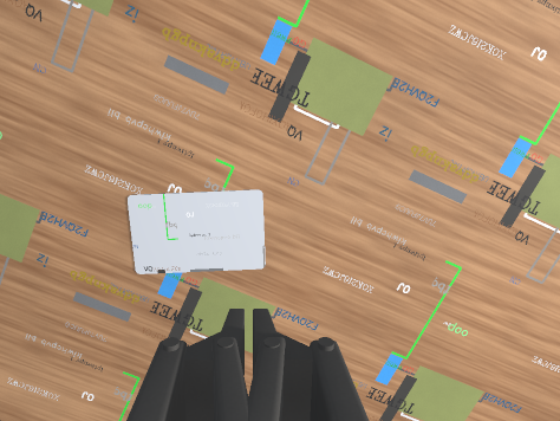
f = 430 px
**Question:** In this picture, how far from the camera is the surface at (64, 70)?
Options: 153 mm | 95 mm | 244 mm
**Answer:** 244 mm

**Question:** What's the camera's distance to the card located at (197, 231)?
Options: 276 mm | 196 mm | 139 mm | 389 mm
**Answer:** 276 mm

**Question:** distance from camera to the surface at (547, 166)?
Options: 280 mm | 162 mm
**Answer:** 280 mm

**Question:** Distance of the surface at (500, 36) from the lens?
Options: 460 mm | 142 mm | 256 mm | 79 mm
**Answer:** 256 mm

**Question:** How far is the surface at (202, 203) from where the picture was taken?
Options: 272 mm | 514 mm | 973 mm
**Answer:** 272 mm

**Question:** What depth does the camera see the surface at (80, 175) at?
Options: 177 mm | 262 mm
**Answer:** 262 mm

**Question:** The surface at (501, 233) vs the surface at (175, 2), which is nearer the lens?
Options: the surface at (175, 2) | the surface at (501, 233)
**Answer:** the surface at (175, 2)

